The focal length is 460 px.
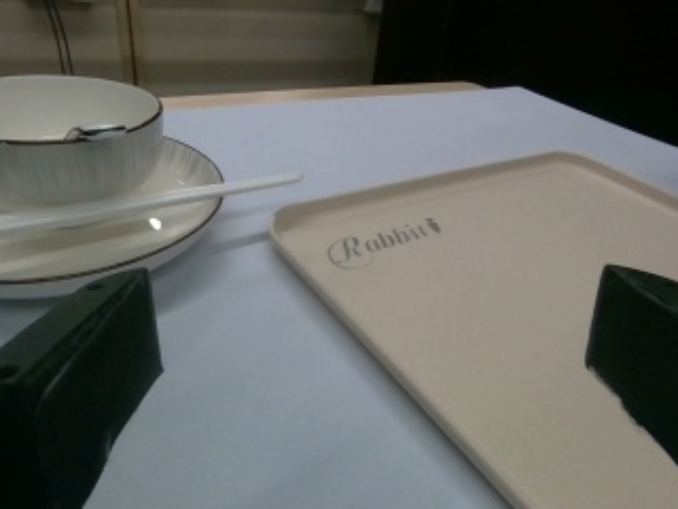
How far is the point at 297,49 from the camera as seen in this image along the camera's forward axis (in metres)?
1.739

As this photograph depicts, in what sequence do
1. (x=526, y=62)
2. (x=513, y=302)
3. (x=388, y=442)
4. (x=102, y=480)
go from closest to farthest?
1. (x=102, y=480)
2. (x=388, y=442)
3. (x=513, y=302)
4. (x=526, y=62)

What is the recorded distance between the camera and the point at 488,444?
199 mm

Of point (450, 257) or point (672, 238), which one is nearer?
point (450, 257)

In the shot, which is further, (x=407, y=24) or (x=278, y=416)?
(x=407, y=24)

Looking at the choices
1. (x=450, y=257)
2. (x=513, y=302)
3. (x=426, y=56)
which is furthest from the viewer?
(x=426, y=56)

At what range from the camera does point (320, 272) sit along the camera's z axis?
27.8 centimetres

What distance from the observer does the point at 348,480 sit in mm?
177

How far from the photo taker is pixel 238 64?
163.3 centimetres

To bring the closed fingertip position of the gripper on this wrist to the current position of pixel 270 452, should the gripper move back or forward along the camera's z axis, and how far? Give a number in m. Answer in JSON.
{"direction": "forward", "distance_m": 0.068}

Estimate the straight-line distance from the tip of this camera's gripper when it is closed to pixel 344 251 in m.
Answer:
0.186

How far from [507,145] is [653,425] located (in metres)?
0.489

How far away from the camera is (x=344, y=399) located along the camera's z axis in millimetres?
208

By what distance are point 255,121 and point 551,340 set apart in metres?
0.343

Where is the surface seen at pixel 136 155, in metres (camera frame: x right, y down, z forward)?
(-0.109, -0.053, 0.245)

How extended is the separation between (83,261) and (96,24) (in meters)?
1.370

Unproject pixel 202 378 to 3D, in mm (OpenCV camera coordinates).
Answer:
(-61, 55, 204)

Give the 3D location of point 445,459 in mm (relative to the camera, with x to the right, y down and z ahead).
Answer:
(44, 85, 192)

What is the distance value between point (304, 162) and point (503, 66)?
103.0 centimetres

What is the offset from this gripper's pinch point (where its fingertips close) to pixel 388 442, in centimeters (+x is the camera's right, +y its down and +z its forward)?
(1.4, 7.1, 8.0)

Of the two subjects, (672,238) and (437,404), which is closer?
(437,404)

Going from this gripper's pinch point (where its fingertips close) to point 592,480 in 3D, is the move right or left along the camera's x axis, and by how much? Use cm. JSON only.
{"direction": "right", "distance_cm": 9.9}

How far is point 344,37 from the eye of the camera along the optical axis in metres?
1.830

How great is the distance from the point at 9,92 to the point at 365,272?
0.244m

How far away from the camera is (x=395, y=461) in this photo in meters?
0.187

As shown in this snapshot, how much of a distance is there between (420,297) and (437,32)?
137.8cm

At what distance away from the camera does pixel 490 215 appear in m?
0.369
